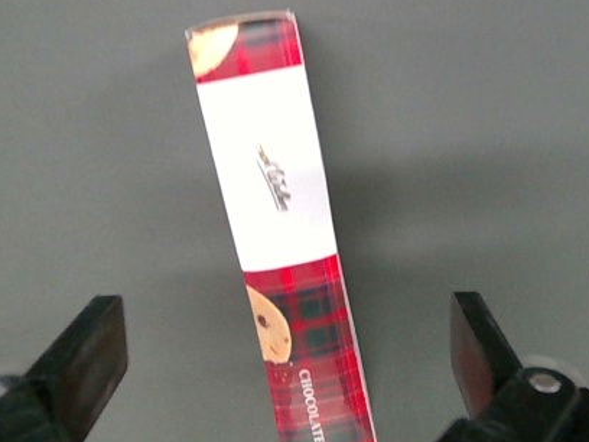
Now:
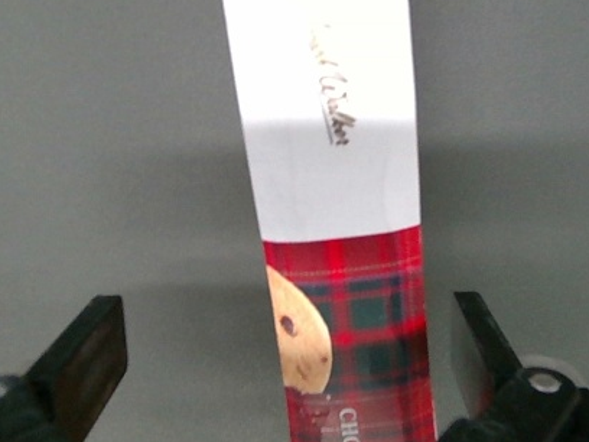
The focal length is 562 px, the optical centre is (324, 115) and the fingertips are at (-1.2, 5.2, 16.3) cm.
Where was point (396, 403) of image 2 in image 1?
[333, 364]
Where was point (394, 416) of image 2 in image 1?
[333, 372]
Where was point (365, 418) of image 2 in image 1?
[316, 375]
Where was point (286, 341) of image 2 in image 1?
[262, 331]
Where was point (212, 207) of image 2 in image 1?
[201, 220]
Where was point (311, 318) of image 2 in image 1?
[275, 315]
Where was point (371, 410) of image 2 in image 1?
[319, 370]
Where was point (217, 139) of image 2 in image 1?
[202, 170]
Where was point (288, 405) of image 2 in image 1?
[267, 371]
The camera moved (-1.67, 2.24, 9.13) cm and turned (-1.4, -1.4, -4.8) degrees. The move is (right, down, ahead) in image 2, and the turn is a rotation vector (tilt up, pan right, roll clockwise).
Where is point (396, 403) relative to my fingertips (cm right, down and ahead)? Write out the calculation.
In image 1: (333, 364)
Lens distortion: small
Corrected for the turn = (333, 364) rotated by (1.4, 1.4, 4.8) degrees = (326, 348)
Disparity in x = 326 - 396 = -70 px
Pixels from centre = 326 - 324 = 2 px
Depth = (focal length * move right - pixels from centre * move ahead) / disparity = (562 * (-1.67) - 2 * 9.13) / (-70) = (-938.54 - 18.26) / (-70) = -956.8 / (-70) = 13.7 cm
Right of the camera = (x - centre x) * depth / focal length = (396 - 324) * 13.7 / 562 = 1.8 cm
Down from the camera = (y - centre y) * depth / focal length = (403 - 115) * 13.7 / 562 = 7.0 cm
From the fingertips = (right, down, depth) - fingertips = (1.8, 7.0, 13.7) - (-1.2, 5.2, 16.3) = (3.0, 1.8, -2.6) cm
Would closing now pinch that exact spot? maybe
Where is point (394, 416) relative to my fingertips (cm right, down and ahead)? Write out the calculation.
In image 1: (333, 372)
Lens distortion: small
Corrected for the turn = (333, 372) rotated by (1.4, 1.4, 4.8) degrees = (326, 356)
Disparity in x = 326 - 394 = -68 px
Pixels from centre = 326 - 324 = 2 px
Depth = (focal length * move right - pixels from centre * move ahead) / disparity = (562 * (-1.67) - 2 * 9.13) / (-68) = (-938.54 - 18.26) / (-68) = -956.8 / (-68) = 14.1 cm
Right of the camera = (x - centre x) * depth / focal length = (394 - 324) * 14.1 / 562 = 1.8 cm
Down from the camera = (y - centre y) * depth / focal length = (416 - 115) * 14.1 / 562 = 7.6 cm
From the fingertips = (right, down, depth) - fingertips = (1.8, 7.6, 14.1) - (-1.2, 5.2, 16.3) = (3.0, 2.4, -2.2) cm
Would closing now pinch that exact spot? no
